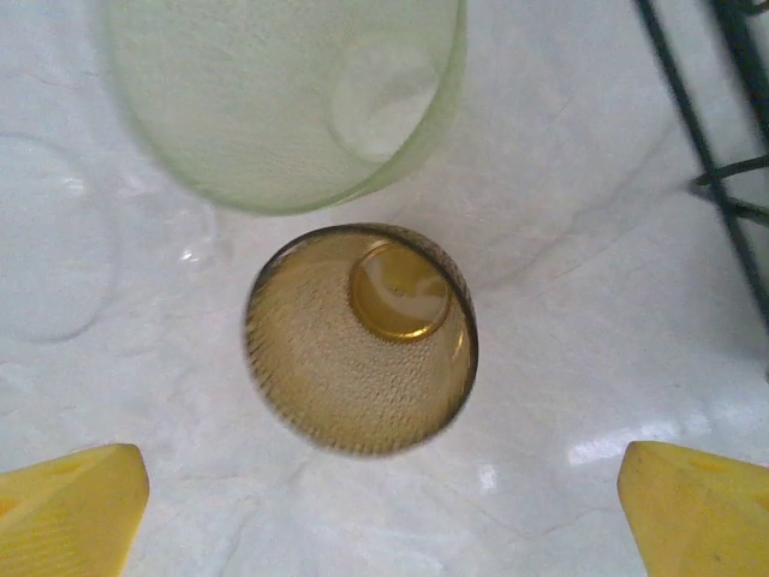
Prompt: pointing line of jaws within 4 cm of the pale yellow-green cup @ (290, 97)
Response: No

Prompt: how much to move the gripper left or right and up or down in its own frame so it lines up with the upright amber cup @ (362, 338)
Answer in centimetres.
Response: 0.7 cm left and 4.1 cm down

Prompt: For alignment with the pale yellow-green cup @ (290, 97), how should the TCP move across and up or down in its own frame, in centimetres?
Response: 3.9 cm left and 5.7 cm up

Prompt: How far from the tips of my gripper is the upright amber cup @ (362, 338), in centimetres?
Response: 12.1 cm

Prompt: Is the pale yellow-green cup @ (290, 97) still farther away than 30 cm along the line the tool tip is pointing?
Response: No

